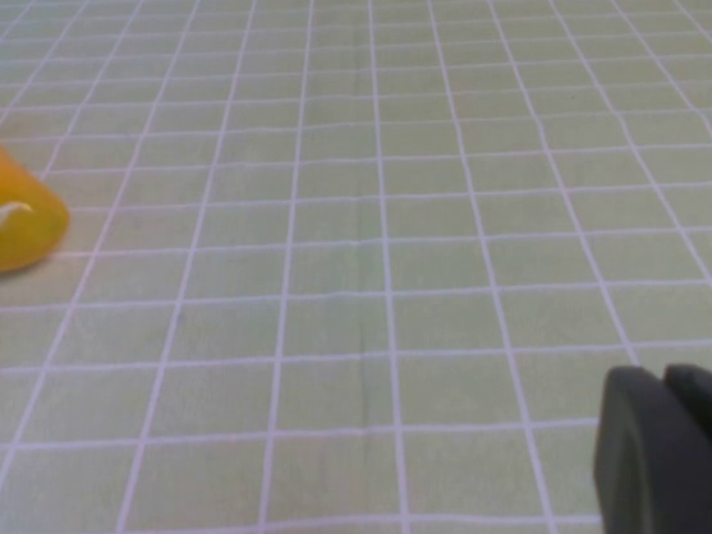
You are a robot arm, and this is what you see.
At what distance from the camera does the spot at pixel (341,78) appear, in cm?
Roughly 58cm.
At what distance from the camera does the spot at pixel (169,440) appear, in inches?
Roughly 12in.
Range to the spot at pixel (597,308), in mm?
Roughly 373mm.
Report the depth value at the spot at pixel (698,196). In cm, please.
Roughly 45cm.
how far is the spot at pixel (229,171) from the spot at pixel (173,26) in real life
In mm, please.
Roughly 247mm.
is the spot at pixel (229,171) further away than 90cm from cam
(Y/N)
N.
